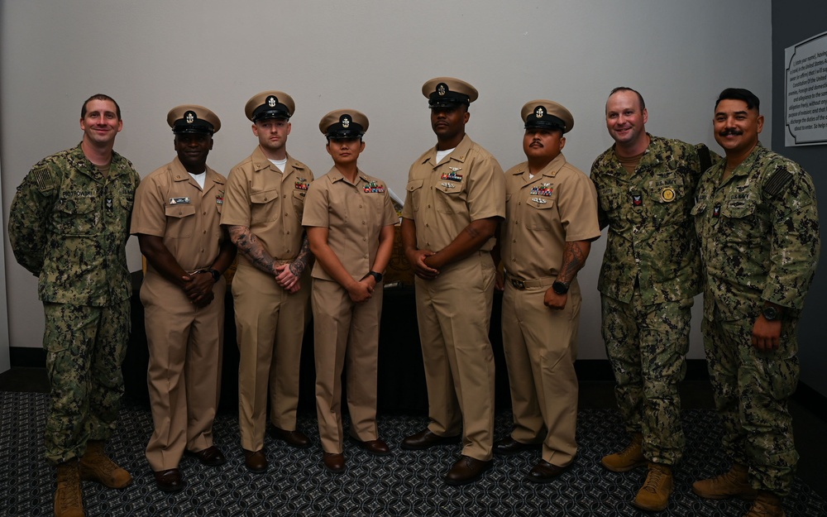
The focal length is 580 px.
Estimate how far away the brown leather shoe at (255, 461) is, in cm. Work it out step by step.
Edge pixels: (244, 461), (267, 461)
True span across the line of sight ≈ 11.7 cm
Span in the image = 267 - 244 = 23 px
Distance from the camera = focal length · true span / span in the image = 580 · 11.7 / 23 = 295.0 cm
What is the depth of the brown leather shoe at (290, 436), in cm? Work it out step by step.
Edge pixels: (271, 434), (310, 441)
True span across the line of sight ≈ 21.5 cm
Span in the image = √((310 - 271)² + (441 - 434)²) = 40 px
Distance from the camera = focal length · true span / span in the image = 580 · 21.5 / 40 = 311.8 cm
